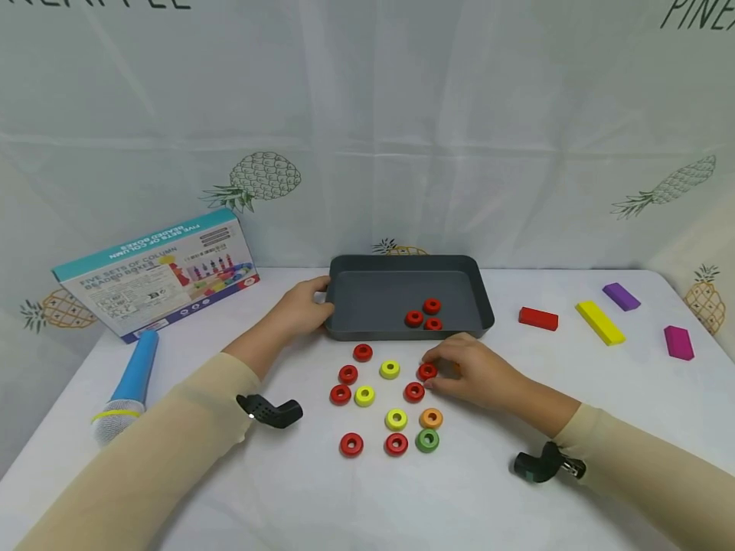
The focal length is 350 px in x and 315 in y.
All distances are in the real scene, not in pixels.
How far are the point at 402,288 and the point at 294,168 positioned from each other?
0.29m

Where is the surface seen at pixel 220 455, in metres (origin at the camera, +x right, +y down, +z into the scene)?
(-0.153, 0.210, 0.381)

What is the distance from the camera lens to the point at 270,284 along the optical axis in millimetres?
658

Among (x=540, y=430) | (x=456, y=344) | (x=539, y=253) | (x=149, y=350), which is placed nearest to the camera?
(x=540, y=430)

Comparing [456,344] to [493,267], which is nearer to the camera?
[456,344]

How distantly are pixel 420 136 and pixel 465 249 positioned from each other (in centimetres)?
26.5

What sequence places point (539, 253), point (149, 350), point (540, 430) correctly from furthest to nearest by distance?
1. point (539, 253)
2. point (149, 350)
3. point (540, 430)

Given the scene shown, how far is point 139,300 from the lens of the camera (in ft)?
1.72

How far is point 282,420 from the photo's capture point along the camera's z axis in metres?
0.41

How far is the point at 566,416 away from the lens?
0.37 m

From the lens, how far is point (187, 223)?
52.2cm

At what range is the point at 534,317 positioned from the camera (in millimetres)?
576

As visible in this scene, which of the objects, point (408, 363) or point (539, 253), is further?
point (539, 253)

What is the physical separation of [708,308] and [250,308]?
81.1 centimetres

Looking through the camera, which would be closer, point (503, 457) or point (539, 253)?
point (503, 457)

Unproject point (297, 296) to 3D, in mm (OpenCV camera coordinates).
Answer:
(-97, 32, 497)

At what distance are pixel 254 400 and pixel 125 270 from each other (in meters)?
0.26

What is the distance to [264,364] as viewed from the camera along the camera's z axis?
435 mm

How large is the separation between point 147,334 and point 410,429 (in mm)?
421

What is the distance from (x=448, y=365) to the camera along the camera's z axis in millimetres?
498

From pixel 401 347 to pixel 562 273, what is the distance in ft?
1.23

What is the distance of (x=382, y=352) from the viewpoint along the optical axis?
0.55m

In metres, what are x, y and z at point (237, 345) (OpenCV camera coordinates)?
(-0.154, 0.094, 0.431)
